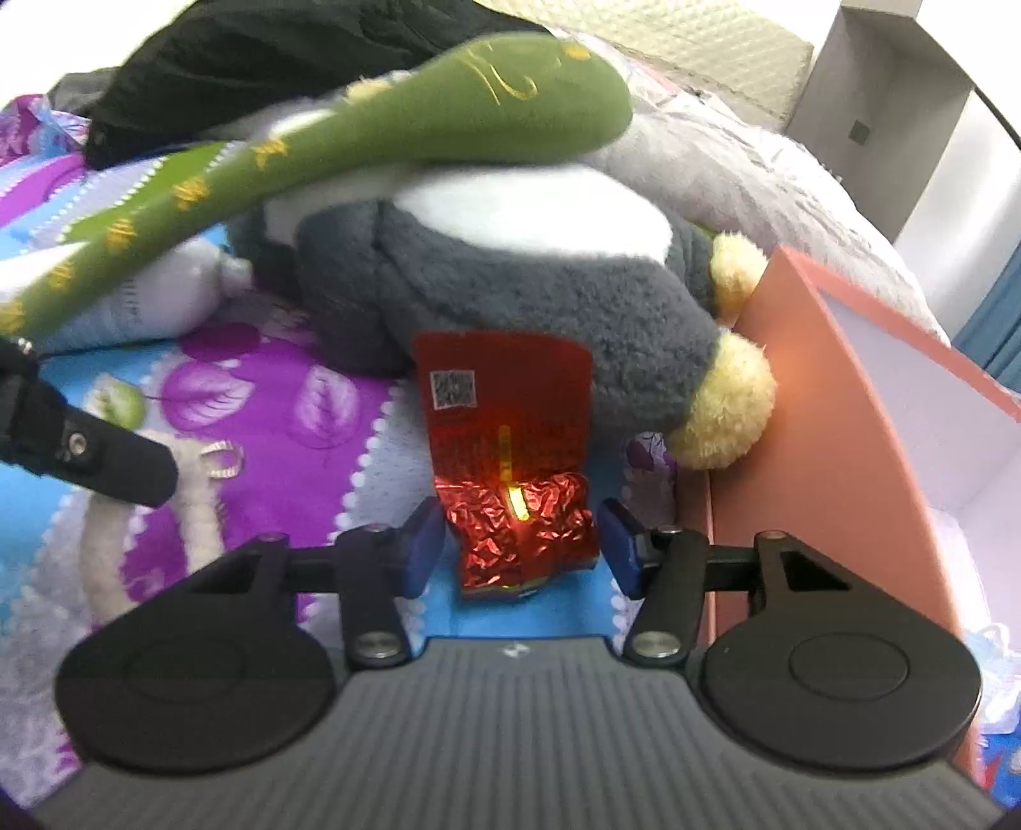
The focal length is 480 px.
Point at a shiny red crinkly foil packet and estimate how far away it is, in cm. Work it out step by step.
Position in the image: (508, 401)
Edge pixels: (502, 333), (510, 593)
Apparent size = √((510 − 502)² + (593 − 333)²) = 260 px
Actual size ≈ 8.1 cm
Depth = focal length × actual size / apparent size = 480 × 8.1 / 260 = 15.0 cm
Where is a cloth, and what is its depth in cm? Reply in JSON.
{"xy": [228, 59], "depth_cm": 29.0}
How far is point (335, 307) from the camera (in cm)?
19.3
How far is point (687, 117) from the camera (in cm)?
72.8
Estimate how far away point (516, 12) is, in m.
1.218
